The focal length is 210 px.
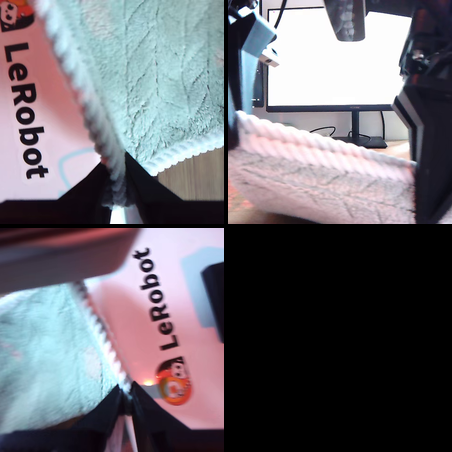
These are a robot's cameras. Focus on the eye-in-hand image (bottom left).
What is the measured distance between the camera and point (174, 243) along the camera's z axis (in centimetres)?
22.5

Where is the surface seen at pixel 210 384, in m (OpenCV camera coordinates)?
(0.102, 0.046, 0.216)

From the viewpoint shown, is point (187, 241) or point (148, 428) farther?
point (187, 241)

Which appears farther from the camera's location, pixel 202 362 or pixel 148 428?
pixel 202 362

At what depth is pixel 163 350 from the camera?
21.8 centimetres

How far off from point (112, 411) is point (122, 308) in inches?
5.69

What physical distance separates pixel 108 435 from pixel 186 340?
0.163 m

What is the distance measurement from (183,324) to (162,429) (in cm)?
16.1

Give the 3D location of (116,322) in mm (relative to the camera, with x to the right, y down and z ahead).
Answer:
(5, -18, 222)

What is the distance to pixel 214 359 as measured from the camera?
0.714 feet

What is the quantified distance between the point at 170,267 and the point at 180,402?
0.142 meters

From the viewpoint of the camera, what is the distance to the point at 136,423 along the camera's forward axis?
105 millimetres

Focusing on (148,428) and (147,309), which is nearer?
(148,428)

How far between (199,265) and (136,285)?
0.229ft

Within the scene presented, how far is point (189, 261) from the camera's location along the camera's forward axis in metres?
0.224

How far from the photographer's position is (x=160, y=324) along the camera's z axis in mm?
219

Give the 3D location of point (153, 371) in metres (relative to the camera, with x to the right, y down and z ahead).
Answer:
(0.043, 0.033, 0.217)

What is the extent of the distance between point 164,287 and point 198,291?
0.120 ft

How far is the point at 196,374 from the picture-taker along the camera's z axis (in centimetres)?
21.6

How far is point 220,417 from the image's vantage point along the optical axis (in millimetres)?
214

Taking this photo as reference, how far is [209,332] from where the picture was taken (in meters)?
0.219
